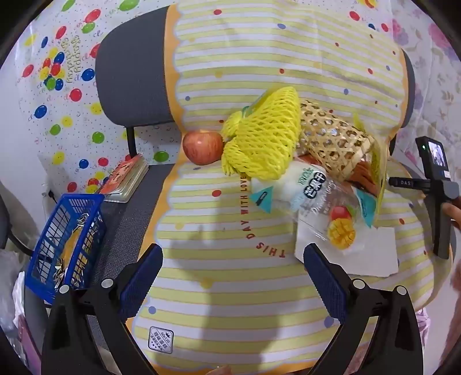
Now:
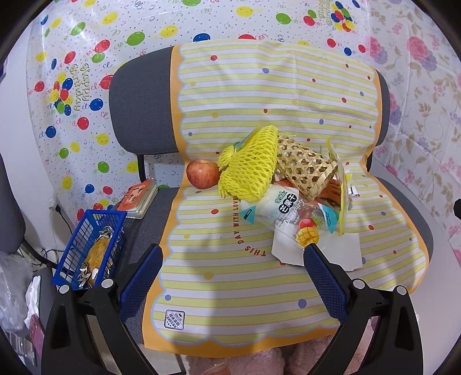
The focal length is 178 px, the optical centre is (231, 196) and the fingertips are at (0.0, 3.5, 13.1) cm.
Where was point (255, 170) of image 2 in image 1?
[273, 137]
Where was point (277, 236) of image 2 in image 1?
[302, 230]
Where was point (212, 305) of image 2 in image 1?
[209, 324]
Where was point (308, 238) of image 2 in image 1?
[342, 234]
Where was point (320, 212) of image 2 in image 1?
[355, 198]
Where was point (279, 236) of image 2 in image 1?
[305, 230]
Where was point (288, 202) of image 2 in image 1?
[316, 183]
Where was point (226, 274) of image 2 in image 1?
[231, 281]
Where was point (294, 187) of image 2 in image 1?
[319, 165]
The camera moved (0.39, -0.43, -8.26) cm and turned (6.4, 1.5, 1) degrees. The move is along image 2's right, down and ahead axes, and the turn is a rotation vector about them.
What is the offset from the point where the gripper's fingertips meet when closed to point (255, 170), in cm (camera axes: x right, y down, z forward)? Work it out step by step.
Match in image 1: (273, 137)
Lens distortion: too large to triangulate
Depth by eye: about 27.9 cm
Right of the camera = (x - centre x) * depth / focal length = (255 - 231) * 27.9 / 178 = 3.8 cm
Down from the camera = (y - centre y) * depth / focal length = (170 - 196) * 27.9 / 178 = -4.1 cm
From the fingertips = (right, down, depth) - fingertips = (3.8, -4.1, 27.9) - (0.0, 3.5, 13.1) = (3.8, -7.6, 14.8) cm
Would closing now pinch that exact spot? no
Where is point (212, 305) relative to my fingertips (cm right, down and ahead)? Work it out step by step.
Match in image 1: (209, 324)
Lens distortion: too large to triangulate
Depth by eye: about 21.0 cm
Right of the camera: about -2.6 cm
Down from the camera: about 14.9 cm
From the fingertips = (right, down, depth) - fingertips = (-2.6, 14.9, 21.0) - (0.0, 3.5, 13.1) = (-2.6, 11.4, 7.9) cm
Would closing now pinch that exact spot? no
